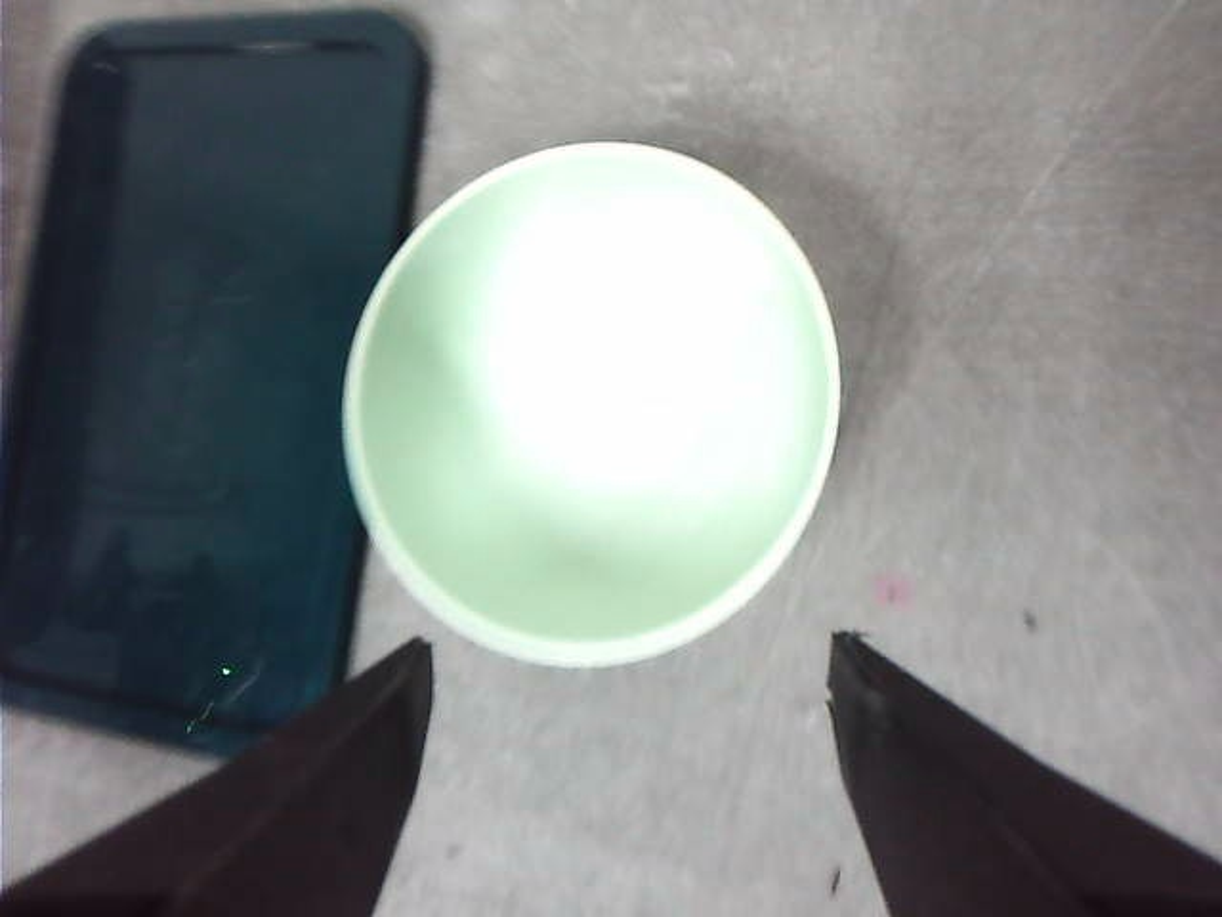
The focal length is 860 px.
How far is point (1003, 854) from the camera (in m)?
0.077
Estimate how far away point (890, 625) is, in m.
0.255
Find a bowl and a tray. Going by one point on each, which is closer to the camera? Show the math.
Bowl: at (594, 402), depth ~ 28.5 cm
Tray: at (193, 365), depth ~ 32.0 cm
Depths: 28.5 < 32.0
Closer to the camera: bowl
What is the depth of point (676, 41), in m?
0.287
